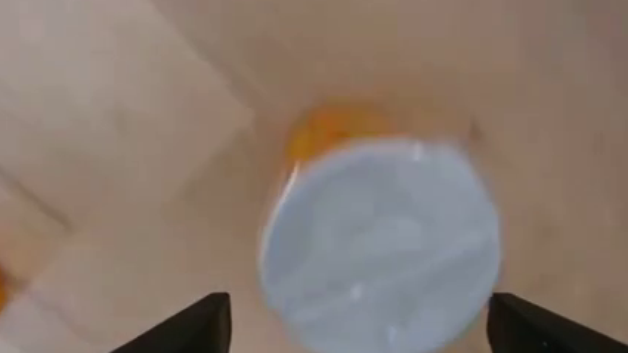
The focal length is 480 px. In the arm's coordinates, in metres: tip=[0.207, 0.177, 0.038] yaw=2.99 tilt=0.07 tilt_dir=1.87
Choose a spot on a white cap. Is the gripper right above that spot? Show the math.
White cap: at (380, 253)
Where the gripper would land: (372, 314)
Error right in the picture: about 0.000 m
Error up in the picture: about 0.022 m
Picture right, in the arm's axes = (cos(yaw), sin(yaw)) = (cos(2.99), sin(2.99)) = (-0.989, 0.151)
Picture up, in the arm's axes = (-sin(yaw), cos(yaw)) = (-0.151, -0.989)
Move = error right * picture right + error up * picture up = 0.000 * (-0.989, 0.151) + 0.022 * (-0.151, -0.989) = (-0.003, -0.022) m
Goal = tip + move = (0.207, 0.177) + (-0.003, -0.022) = (0.204, 0.155) m
Distance to move = sqrt((-0.003)^2 + (-0.022)^2) = 0.022 m
Lined up (within 0.02 m)? 0.022 >= 0.02, so no
